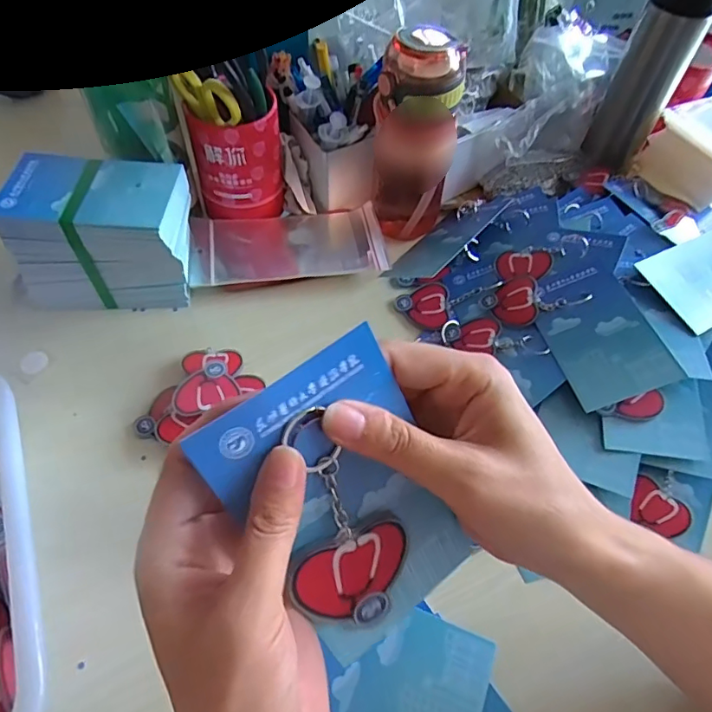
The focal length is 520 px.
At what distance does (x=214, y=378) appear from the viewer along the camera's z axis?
43.6 centimetres

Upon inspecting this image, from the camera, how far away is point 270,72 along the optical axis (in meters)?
0.53

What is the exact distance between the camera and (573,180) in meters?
0.61

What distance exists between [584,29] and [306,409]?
0.67m

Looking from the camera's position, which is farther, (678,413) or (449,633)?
(678,413)

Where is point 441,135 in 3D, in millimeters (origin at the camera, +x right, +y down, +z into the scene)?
(82, -213, 499)

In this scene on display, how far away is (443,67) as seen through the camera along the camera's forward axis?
44.3 cm

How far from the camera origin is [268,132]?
496mm

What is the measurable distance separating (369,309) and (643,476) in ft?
0.90

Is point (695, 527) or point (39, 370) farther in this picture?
point (39, 370)

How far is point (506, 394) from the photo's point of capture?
0.21m

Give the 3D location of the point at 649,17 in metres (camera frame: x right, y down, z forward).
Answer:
(0.297, -0.342, 0.524)

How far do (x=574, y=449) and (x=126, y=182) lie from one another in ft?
1.41

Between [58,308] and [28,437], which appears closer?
[28,437]

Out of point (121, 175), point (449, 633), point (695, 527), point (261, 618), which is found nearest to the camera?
point (261, 618)

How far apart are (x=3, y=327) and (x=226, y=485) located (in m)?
0.41

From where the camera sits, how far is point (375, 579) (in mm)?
220

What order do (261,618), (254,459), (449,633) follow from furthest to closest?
(449,633) > (254,459) > (261,618)

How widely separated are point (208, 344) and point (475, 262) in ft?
0.91

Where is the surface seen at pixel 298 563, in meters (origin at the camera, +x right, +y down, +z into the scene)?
(-0.022, 0.080, 0.199)

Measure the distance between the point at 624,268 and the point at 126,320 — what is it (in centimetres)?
46.9

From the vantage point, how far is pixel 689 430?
1.348 ft

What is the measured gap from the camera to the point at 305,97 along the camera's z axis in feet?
1.72
